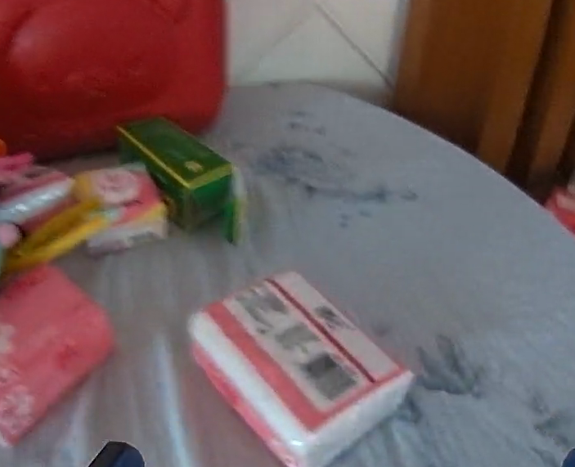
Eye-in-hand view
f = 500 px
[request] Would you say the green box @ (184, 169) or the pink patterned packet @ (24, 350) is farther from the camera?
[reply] The green box
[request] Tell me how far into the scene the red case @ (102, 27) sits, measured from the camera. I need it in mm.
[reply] 470 millimeters
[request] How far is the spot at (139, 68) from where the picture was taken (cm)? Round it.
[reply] 51 centimeters
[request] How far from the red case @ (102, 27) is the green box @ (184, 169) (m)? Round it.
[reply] 0.19 meters
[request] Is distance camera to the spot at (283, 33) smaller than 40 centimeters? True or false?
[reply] False
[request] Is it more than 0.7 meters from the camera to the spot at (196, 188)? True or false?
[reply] False
